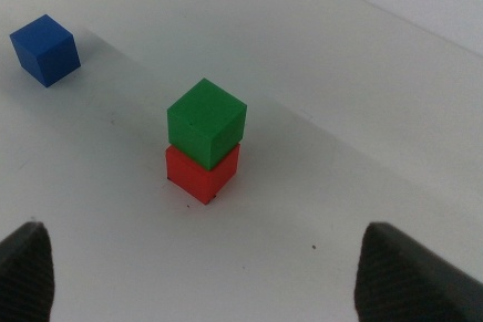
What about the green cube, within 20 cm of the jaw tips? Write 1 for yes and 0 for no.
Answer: 0
